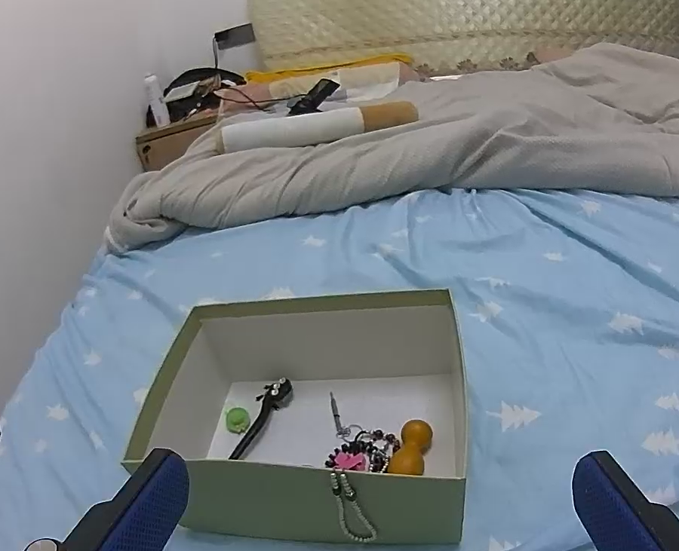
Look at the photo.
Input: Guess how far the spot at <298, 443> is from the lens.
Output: 40.2 cm
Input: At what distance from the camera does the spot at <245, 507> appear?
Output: 29.8 cm
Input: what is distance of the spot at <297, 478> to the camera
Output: 26.7 cm
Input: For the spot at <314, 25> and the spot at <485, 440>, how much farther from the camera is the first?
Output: 120.9 cm
